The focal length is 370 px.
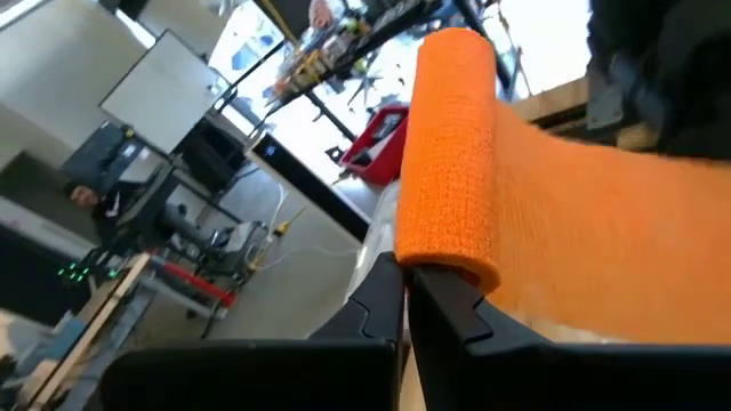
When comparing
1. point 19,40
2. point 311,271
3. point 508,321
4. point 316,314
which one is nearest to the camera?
point 508,321

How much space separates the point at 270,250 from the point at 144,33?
3104mm

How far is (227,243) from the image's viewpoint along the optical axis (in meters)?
3.739

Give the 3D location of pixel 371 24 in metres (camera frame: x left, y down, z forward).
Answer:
(-0.018, -1.089, 2.165)

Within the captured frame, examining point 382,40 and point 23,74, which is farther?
point 23,74

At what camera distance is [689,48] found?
0.224m

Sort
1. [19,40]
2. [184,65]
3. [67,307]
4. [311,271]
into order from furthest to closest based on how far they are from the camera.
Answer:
[184,65]
[19,40]
[67,307]
[311,271]

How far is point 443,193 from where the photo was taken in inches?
3.96

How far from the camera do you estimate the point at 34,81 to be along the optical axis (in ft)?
12.199

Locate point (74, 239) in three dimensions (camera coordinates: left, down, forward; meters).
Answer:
(3.117, 0.317, 3.872)

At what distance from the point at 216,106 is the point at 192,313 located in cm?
265.4

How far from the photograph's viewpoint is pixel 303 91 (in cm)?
252.6

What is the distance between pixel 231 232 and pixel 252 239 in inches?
18.82

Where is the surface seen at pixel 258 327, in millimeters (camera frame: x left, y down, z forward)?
(824, 882, 2755)

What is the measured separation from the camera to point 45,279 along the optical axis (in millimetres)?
3190

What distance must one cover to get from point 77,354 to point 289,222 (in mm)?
1792

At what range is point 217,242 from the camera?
3905 mm

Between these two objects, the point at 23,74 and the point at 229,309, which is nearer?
the point at 229,309

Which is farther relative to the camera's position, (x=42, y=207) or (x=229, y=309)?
(x=42, y=207)

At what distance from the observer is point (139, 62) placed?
4180 mm

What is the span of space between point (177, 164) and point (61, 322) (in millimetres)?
1457

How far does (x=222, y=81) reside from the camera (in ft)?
15.455

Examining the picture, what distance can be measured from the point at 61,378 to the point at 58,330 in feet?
1.021
